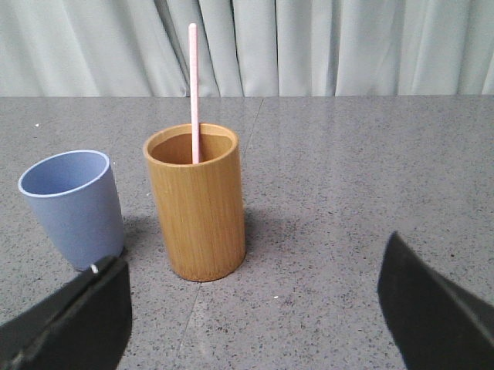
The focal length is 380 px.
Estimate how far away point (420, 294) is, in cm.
9.1
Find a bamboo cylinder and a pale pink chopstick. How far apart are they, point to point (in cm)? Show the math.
Bamboo cylinder: pixel (197, 196), depth ≈ 30.6 cm
Pale pink chopstick: pixel (193, 27), depth ≈ 33.3 cm
Offset in the image plane ≈ 14.7 cm
Depth offset = 33.3 - 30.6 = 2.7 cm
Distance = √(offset in the image plane² + depth offset²) = √(14.7² + 2.7²) = 14.9 cm
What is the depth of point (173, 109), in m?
0.722
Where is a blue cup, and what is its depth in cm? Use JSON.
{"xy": [85, 200], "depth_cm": 33.3}
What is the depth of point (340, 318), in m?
0.320
